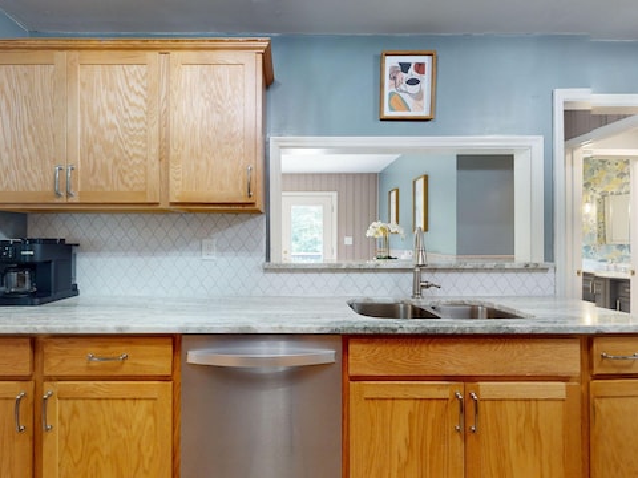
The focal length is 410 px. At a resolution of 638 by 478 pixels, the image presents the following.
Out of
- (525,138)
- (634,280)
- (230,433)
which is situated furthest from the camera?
(634,280)

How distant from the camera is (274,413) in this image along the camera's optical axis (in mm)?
1464

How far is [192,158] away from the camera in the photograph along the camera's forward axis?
1.78 metres

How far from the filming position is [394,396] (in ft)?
4.89

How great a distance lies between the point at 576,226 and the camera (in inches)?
125

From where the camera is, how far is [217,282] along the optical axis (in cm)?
216

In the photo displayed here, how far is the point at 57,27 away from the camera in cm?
208

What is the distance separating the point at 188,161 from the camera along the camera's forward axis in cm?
177

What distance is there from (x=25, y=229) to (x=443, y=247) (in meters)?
3.07

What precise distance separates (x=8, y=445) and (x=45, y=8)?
76.8 inches

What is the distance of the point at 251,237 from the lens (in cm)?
218

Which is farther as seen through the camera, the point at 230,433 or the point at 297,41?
the point at 297,41

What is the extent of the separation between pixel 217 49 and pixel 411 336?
4.78 ft

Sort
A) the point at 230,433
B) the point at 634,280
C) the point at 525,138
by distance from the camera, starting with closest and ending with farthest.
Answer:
the point at 230,433 < the point at 525,138 < the point at 634,280

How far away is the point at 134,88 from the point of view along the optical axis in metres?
1.75

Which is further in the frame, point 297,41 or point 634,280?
point 634,280

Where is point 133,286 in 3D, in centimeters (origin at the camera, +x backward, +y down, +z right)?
(-213, 25, -100)

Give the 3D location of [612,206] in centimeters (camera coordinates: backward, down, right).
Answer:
(-488, -37, 331)

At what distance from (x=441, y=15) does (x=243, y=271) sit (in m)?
1.65

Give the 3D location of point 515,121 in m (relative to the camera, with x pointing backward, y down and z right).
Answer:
(-2.27, -0.63, 1.05)

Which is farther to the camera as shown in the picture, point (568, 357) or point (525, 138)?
point (525, 138)

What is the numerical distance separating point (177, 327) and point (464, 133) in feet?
5.78

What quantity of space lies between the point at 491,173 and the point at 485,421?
213 cm
